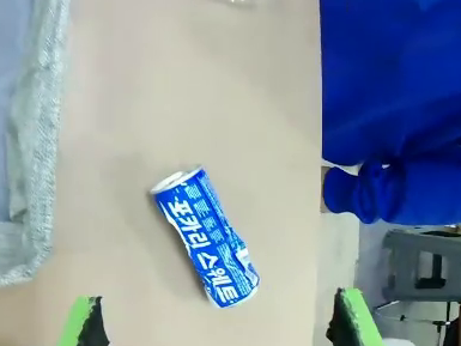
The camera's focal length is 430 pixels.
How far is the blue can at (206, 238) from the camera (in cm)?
36.7
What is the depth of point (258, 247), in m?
0.444
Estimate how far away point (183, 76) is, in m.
0.413
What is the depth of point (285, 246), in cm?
46.2
